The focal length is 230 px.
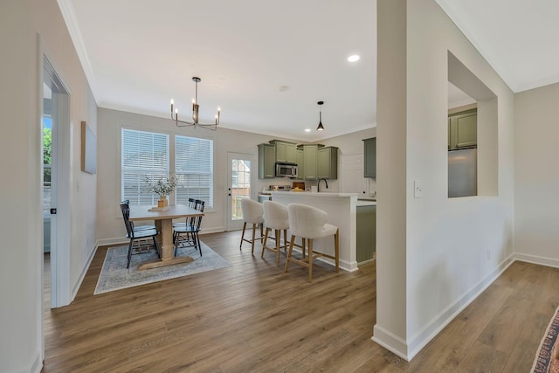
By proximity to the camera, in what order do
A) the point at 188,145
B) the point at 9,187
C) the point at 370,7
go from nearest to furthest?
the point at 9,187
the point at 370,7
the point at 188,145

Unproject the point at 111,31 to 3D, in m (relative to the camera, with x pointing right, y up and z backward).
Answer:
(-1.69, 1.56, -2.32)

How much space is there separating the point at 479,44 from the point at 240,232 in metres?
5.14

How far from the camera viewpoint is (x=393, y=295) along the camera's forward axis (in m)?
1.61

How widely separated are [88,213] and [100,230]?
1.13 metres

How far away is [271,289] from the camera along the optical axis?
254cm

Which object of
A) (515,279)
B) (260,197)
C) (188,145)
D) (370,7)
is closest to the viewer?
(370,7)

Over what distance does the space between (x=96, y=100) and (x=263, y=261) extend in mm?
4120

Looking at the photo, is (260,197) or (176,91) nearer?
(176,91)

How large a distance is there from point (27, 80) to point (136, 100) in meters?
3.26

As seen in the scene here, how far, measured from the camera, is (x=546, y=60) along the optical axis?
9.15ft

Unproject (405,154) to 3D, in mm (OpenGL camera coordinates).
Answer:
(828, 212, -1516)

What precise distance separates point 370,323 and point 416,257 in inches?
29.5

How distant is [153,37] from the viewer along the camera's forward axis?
2.41 m

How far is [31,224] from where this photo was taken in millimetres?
1376

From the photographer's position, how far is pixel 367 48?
2564 mm

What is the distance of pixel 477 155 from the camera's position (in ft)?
10.5

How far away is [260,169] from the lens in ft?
20.6

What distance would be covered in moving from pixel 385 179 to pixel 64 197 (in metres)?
2.80

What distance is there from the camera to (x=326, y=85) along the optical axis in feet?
11.5

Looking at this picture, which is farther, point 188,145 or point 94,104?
point 188,145

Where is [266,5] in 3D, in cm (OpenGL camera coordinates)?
(-11, 154, -197)
